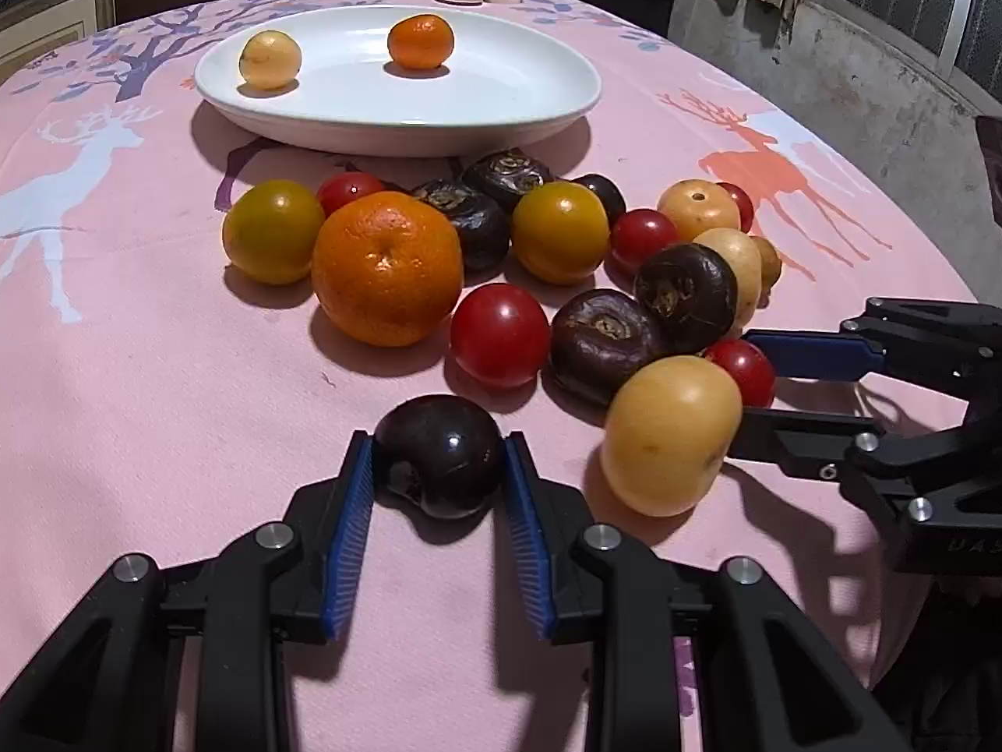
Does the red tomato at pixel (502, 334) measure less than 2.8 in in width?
yep

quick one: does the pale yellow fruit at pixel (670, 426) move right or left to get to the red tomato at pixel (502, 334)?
left

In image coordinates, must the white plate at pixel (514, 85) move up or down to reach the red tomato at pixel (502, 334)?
down

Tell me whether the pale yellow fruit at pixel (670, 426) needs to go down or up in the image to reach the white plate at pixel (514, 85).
up

